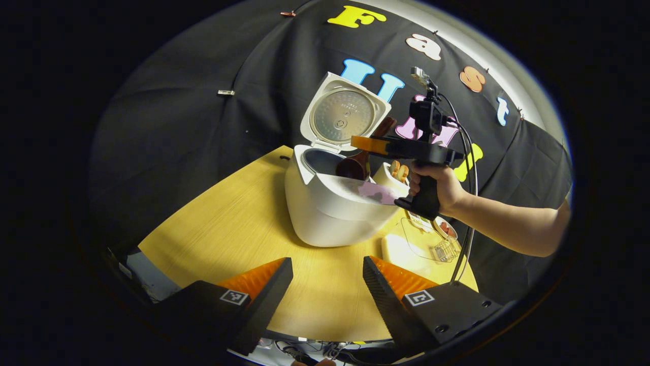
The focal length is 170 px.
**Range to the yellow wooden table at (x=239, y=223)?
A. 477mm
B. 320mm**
B.

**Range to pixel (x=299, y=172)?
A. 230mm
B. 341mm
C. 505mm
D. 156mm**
B.

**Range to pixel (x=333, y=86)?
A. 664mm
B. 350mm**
B.

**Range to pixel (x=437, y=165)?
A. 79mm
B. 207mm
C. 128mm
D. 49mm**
B.

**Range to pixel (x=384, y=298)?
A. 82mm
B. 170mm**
A.

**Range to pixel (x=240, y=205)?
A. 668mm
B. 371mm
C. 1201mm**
B.

